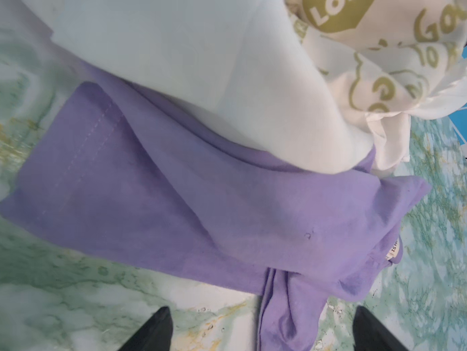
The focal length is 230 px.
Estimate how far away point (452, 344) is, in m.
0.46
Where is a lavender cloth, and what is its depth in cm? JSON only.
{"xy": [136, 189], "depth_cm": 13.9}
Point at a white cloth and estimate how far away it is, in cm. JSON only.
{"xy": [286, 90], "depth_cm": 6.6}
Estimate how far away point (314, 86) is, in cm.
6.4
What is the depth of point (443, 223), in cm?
46.3
